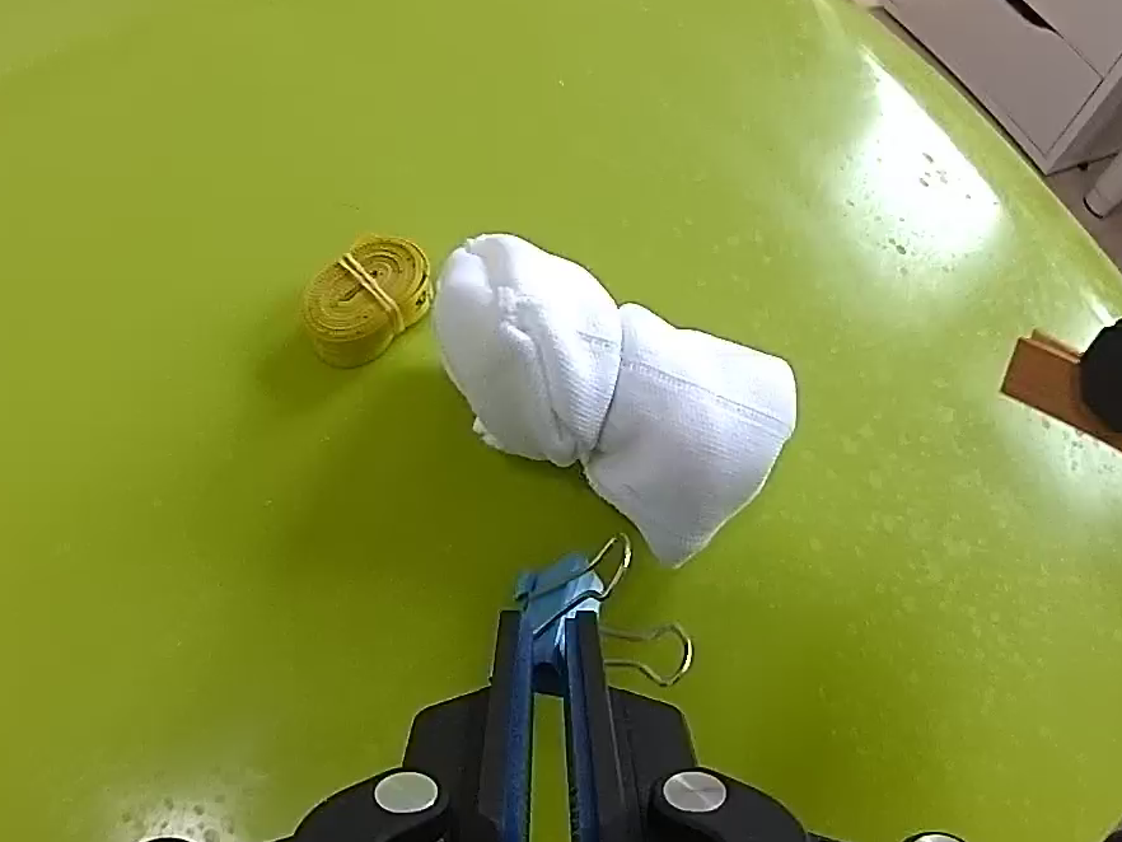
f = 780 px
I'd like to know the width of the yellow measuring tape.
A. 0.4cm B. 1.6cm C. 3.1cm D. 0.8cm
C.
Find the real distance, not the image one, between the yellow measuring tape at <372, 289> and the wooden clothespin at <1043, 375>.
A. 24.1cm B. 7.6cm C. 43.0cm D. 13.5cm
D.
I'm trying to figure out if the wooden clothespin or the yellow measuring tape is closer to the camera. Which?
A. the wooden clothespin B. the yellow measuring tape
A.
